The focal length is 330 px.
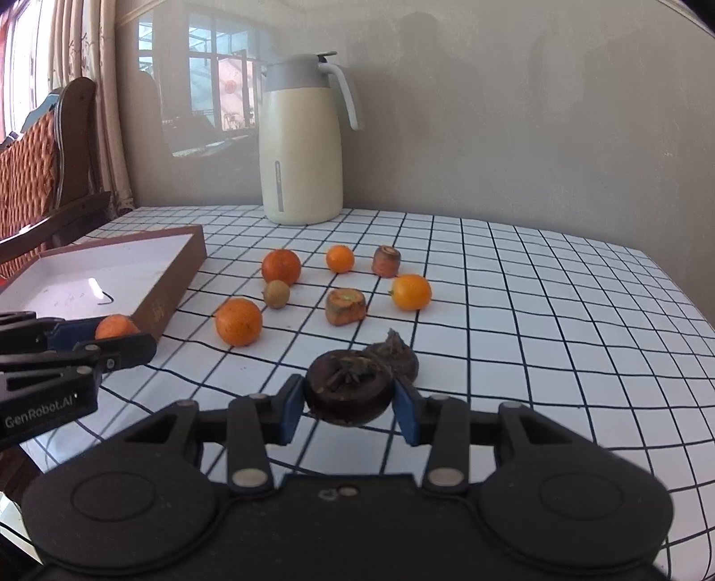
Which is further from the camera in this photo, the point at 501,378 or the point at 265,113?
the point at 265,113

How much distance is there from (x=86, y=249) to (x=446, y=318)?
503 millimetres

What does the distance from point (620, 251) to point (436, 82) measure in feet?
1.410

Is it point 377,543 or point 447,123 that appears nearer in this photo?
point 377,543

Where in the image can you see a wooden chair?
[49,170]

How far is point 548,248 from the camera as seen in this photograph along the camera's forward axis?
435mm

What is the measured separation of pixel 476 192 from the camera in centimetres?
52.8

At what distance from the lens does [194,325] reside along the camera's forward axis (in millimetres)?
294

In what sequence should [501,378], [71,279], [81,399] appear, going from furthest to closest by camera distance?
[71,279] > [501,378] > [81,399]

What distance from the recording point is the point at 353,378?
13.3cm

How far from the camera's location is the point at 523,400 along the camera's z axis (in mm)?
206

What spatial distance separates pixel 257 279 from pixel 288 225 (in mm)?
176

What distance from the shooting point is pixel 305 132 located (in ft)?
1.434

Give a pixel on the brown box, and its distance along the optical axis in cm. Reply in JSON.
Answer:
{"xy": [112, 273], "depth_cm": 38.8}

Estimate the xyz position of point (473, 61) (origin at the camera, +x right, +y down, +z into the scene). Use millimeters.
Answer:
(205, -398, 413)

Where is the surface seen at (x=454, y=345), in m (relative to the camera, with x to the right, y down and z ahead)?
(0.086, 0.034, 0.263)

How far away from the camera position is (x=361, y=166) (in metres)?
0.565

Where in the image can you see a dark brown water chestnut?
(349, 393)

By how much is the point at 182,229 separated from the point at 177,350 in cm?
20.8

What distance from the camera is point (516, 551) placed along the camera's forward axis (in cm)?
3.6
